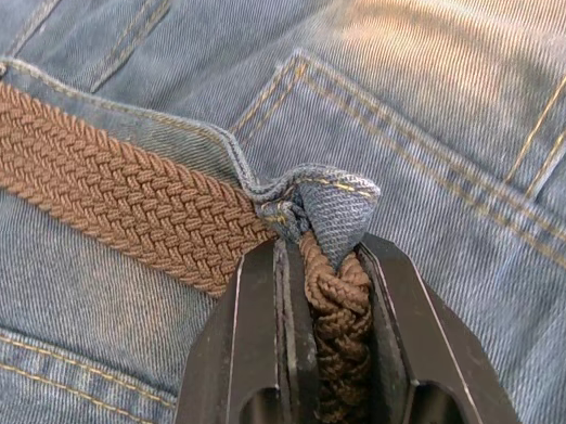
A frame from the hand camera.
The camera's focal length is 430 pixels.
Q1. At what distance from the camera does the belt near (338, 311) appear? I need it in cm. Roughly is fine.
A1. 7

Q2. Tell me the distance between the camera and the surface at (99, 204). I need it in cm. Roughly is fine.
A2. 11

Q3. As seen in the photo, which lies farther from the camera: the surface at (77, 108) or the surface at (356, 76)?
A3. surface at (77, 108)

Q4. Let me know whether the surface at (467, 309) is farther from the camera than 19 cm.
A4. nope

